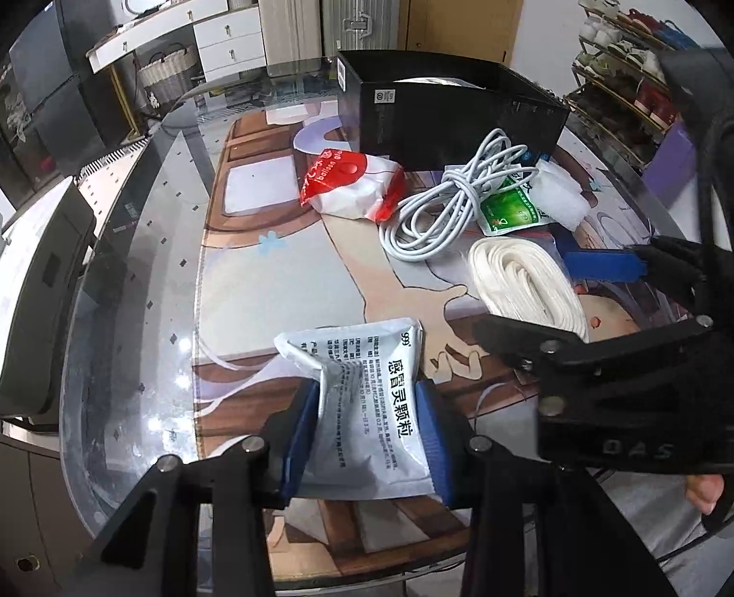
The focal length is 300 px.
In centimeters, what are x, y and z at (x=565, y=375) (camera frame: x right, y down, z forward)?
(6.1, 2.3, 7.5)

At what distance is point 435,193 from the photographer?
0.171 m

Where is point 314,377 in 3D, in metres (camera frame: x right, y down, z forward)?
(-0.022, 0.033, 0.121)

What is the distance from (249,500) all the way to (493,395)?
11.6 centimetres

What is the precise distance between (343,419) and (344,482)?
2.6 centimetres

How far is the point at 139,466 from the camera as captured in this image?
0.101 metres

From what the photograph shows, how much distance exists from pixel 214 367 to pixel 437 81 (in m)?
0.228

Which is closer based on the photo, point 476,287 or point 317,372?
point 317,372

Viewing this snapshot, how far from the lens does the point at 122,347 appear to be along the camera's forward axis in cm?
14.0

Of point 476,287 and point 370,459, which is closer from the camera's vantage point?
point 370,459

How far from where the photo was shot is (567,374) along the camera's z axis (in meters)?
0.074

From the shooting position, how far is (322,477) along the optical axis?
0.095 m

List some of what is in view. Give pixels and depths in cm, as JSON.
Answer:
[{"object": "mat", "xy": [283, 278], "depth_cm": 16.0}]

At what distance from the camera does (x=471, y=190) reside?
0.507 ft

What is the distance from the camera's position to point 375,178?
172 mm

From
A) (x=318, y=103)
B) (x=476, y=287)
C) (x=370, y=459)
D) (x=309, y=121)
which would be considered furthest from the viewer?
(x=318, y=103)

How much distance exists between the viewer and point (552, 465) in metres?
0.061

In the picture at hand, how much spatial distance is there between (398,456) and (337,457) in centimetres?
2.4
